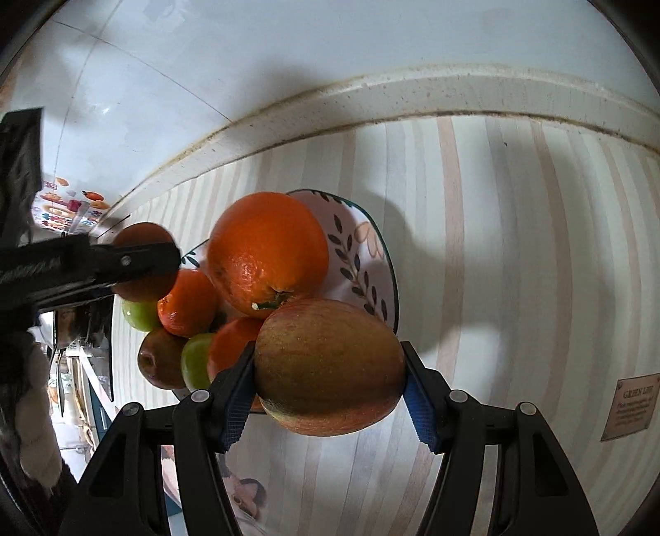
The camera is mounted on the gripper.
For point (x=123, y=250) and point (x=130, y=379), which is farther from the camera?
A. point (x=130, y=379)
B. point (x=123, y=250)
A
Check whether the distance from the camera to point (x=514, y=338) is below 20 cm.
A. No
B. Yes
B
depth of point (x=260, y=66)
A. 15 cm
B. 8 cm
A
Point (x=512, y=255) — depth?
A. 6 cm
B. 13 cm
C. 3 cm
B
